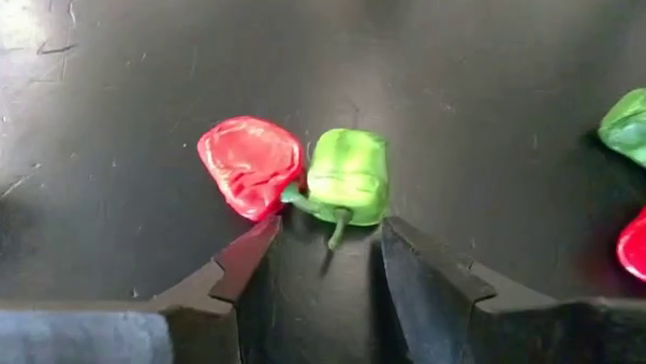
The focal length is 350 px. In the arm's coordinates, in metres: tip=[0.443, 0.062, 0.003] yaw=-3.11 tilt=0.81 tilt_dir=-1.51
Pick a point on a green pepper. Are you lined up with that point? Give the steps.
Green pepper: at (349, 175)
Spot straight below the gripper: (337, 234)
Offset right in the picture ≈ 0.004 m
Offset up in the picture ≈ 0.015 m
Picture right, in the arm's axes = (cos(yaw), sin(yaw)) = (cos(-3.11), sin(-3.11)) = (-1.000, -0.032)
Picture up, in the arm's axes = (-sin(yaw), cos(yaw)) = (0.032, -1.000)
Move = offset right × picture right + offset up × picture up = 0.004 × (-1.000, -0.032) + 0.015 × (0.032, -1.000) = (-0.004, -0.015) m
New position = tip + move = (0.443, 0.062) + (-0.004, -0.015) = (0.439, 0.047) m
Distance to move = √((-0.004)² + (-0.015)²) = 0.016 m
Lined up (within 0.02 m)? 0.016 < 0.02, so yes
